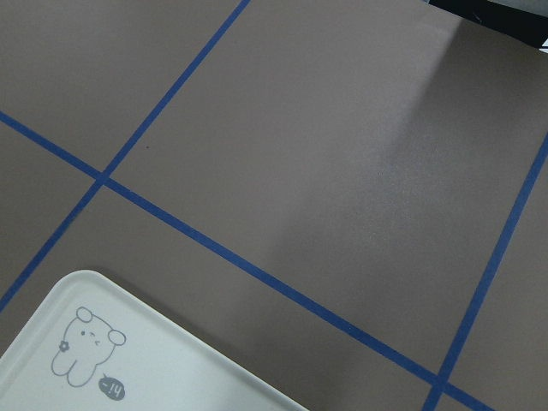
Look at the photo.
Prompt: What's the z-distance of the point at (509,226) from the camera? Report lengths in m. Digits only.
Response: 0.408

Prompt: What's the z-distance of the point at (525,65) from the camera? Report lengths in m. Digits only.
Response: 0.471

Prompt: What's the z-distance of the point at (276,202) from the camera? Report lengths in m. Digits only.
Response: 0.426

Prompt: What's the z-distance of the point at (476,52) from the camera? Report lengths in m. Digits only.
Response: 0.479

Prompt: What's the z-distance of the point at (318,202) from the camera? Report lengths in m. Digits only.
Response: 0.424

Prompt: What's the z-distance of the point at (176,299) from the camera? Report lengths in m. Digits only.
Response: 0.397

